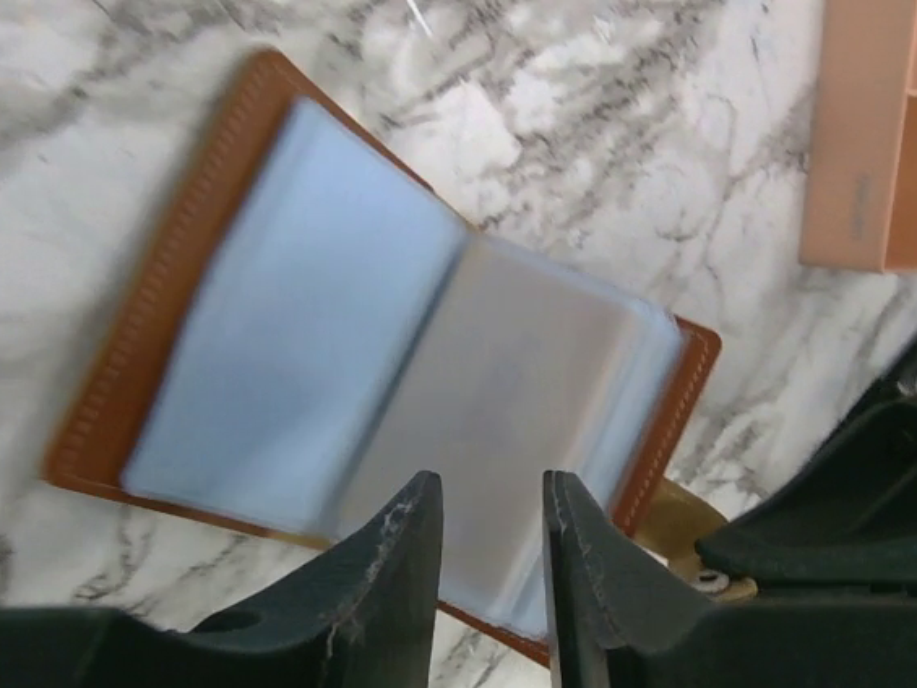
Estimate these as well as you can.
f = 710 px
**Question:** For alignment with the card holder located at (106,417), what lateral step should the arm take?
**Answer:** Left 8.5 centimeters.

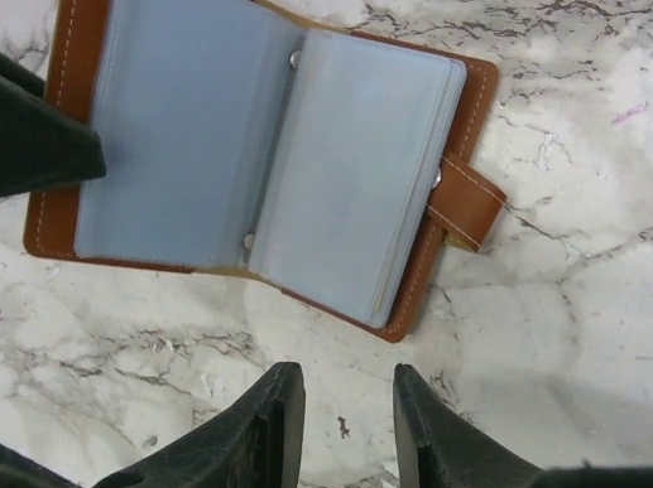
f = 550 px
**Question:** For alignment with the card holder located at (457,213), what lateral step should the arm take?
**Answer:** Right 3.7 centimeters.

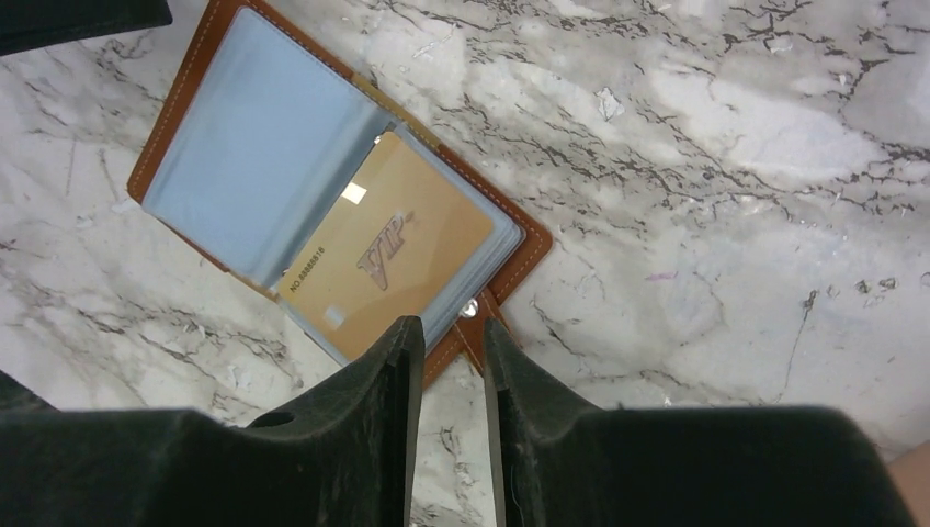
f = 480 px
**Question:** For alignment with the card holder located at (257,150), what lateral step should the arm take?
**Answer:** Left 8.2 centimeters.

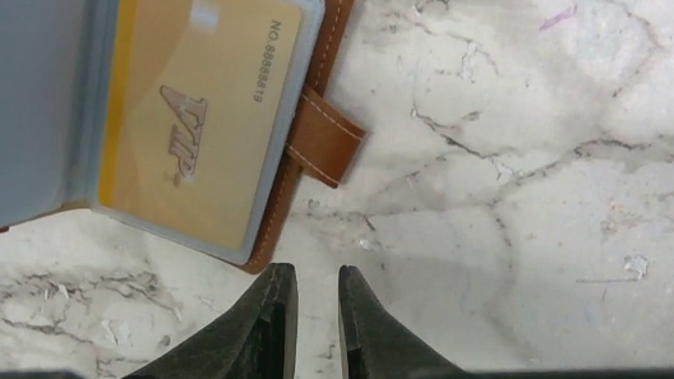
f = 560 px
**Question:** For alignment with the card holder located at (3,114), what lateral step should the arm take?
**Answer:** Left 8.5 centimeters.

